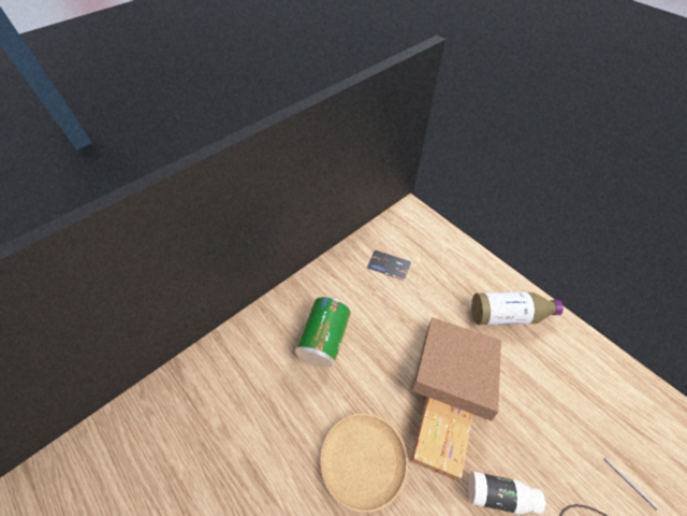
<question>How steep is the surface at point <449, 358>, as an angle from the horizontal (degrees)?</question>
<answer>17</answer>
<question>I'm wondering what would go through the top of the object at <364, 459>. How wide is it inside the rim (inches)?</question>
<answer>5.2</answer>
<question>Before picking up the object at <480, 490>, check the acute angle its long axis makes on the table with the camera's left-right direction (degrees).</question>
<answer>11</answer>
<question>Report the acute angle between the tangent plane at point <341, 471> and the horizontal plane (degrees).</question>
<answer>0</answer>
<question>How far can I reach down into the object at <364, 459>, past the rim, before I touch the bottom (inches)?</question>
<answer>0.5</answer>
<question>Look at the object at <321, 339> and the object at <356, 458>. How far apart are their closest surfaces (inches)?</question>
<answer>3.4</answer>
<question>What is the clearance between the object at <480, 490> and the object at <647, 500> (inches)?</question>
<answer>5.2</answer>
